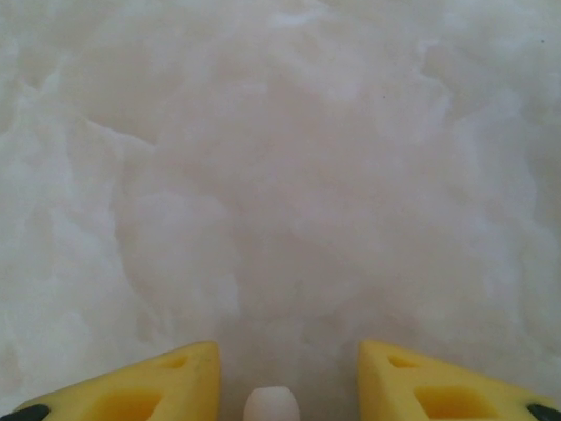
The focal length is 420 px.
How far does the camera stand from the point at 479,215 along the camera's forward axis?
0.102 metres

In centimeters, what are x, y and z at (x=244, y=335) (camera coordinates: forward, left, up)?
(10.0, 0.9, -3.0)

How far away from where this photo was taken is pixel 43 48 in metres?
0.130

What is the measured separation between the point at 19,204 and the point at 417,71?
0.118 metres

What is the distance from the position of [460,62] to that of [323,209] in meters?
0.057

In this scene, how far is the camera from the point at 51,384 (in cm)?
10.1

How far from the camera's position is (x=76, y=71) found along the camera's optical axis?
0.126m

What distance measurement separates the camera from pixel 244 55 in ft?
0.399

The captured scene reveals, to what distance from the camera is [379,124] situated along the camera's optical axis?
0.365 feet

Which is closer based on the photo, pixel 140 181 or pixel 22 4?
pixel 140 181

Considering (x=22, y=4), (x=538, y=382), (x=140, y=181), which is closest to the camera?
(x=538, y=382)

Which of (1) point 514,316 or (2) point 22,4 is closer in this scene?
(1) point 514,316

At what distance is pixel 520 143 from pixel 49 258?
128mm

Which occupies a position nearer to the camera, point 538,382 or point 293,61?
point 538,382

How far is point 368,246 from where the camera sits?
10.3cm

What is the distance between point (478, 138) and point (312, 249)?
0.053m

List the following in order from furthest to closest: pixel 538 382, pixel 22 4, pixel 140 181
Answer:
1. pixel 22 4
2. pixel 140 181
3. pixel 538 382

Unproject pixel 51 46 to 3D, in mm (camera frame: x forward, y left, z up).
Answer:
(130, 72, 52)

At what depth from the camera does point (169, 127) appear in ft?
0.386

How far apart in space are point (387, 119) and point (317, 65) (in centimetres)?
2.6

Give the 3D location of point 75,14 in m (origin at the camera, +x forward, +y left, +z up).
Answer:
(0.133, 0.066, 0.063)

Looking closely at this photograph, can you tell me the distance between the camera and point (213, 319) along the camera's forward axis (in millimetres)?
102

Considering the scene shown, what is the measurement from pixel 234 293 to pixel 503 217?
2.73 inches
